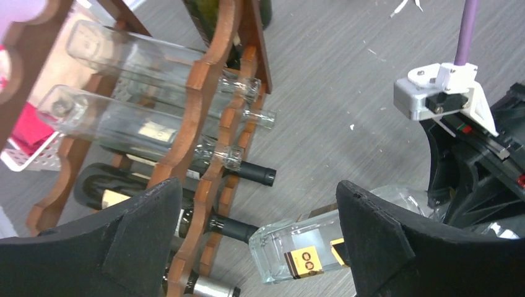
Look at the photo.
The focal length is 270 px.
I'm trying to figure out which is closer to the gripper's fingertips, the wine bottle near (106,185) or the wine rack near (239,17). Which is it?
the wine rack
In this image, should the gripper shift left or right to widen the gap between itself and the label?
left
Picture-wise, does getting the wine bottle to the label require moving it down or up?
down
